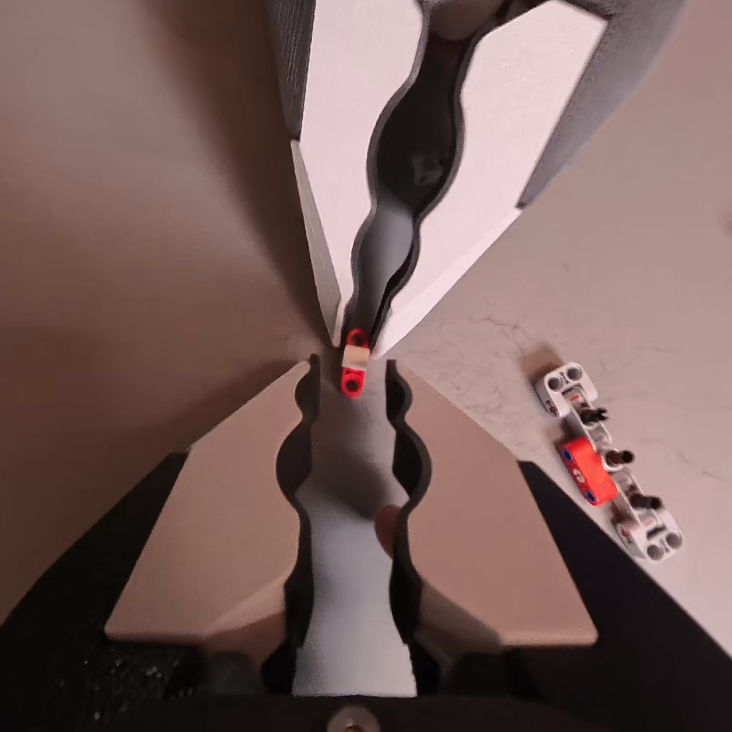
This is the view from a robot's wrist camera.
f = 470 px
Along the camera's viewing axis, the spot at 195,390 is 6.3 inches out.
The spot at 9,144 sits 6.9 inches from the camera.
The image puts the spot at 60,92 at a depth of 7.2 inches.
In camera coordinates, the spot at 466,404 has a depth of 6.6 inches.
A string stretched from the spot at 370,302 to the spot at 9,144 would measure 5.6 inches.
